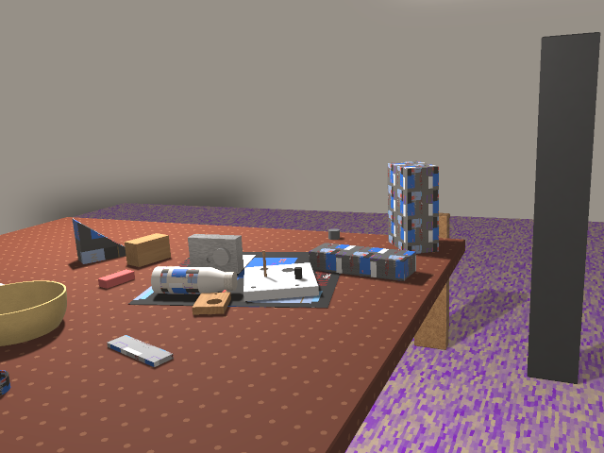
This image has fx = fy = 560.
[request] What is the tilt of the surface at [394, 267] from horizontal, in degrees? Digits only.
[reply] 90
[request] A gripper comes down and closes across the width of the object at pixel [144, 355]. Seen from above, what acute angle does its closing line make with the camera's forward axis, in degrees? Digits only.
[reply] 40
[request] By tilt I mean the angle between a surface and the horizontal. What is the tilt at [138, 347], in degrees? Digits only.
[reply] 0
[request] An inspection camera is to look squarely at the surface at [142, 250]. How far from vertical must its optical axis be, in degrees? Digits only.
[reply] 90
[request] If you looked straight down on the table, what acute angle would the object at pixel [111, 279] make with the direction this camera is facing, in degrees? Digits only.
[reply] 36
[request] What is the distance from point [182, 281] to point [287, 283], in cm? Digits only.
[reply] 17
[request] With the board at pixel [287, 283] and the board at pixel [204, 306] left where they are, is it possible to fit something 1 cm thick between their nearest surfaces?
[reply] yes
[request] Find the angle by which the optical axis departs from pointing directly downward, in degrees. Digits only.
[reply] 77
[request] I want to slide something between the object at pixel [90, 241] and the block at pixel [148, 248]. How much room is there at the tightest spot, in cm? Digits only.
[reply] 5
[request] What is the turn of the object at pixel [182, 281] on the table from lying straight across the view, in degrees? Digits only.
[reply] 11
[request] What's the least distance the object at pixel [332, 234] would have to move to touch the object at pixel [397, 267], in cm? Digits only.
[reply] 16
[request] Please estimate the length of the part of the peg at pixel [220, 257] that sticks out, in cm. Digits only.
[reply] 1
